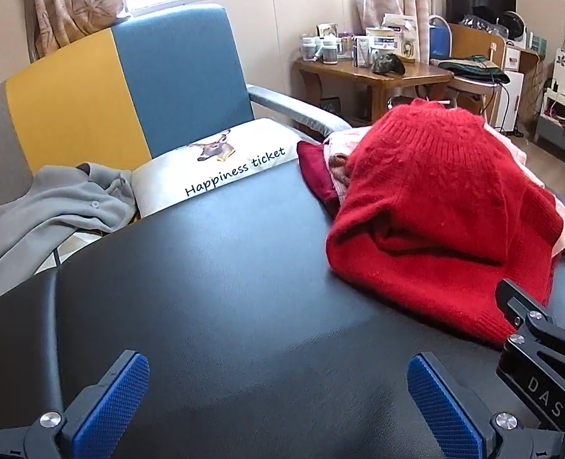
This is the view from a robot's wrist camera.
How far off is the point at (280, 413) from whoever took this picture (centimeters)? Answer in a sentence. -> Measured from the camera, the point at (280, 413) is 23.1 centimeters away.
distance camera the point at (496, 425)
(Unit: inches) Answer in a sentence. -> The depth of the point at (496, 425) is 2.2 inches.
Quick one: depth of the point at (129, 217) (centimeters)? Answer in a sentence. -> The distance from the camera to the point at (129, 217) is 74.6 centimeters.
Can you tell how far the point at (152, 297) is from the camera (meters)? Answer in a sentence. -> The point at (152, 297) appears at a camera distance of 0.343 meters.
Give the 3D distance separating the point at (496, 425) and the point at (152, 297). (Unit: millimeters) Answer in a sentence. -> The point at (152, 297) lies at a distance from the point at (496, 425) of about 359 millimeters.
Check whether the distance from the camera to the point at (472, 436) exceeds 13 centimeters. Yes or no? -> no
